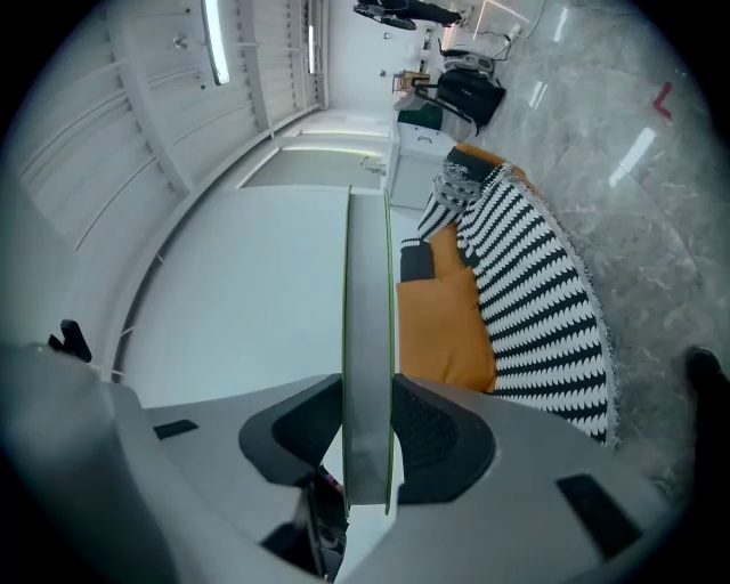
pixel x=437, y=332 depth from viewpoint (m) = 0.65
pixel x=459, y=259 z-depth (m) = 0.80
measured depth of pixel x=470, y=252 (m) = 0.76
